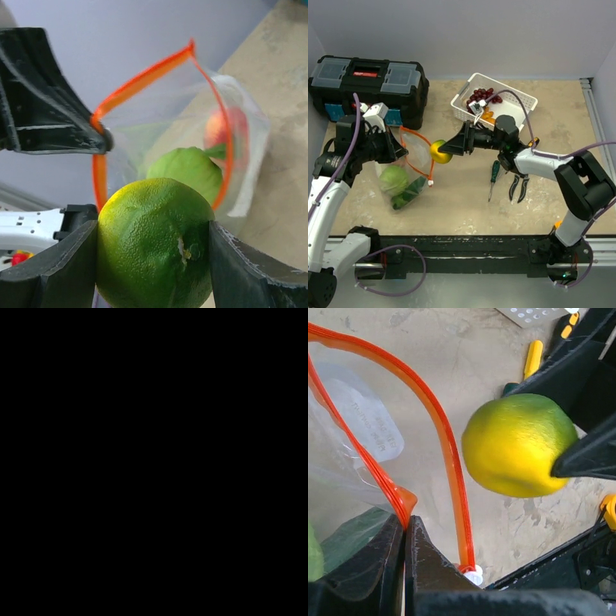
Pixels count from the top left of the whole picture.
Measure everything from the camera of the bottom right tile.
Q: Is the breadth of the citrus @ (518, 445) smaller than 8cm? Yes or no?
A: Yes.
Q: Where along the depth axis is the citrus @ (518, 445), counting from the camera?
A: 18.9cm.
